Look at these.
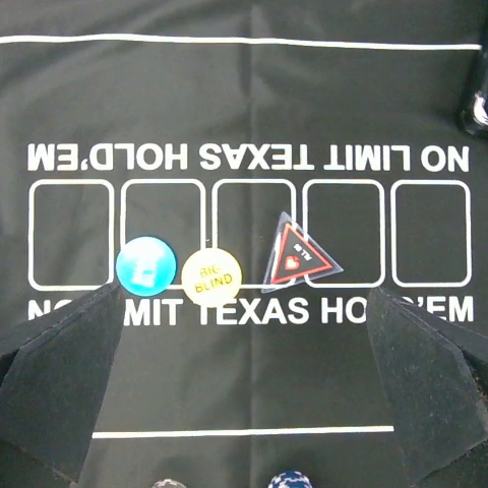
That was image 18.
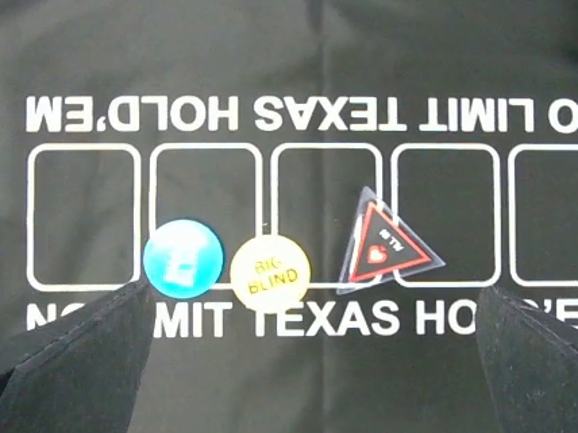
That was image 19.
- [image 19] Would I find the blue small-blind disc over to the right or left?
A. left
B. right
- A
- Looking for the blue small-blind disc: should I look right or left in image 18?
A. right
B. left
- B
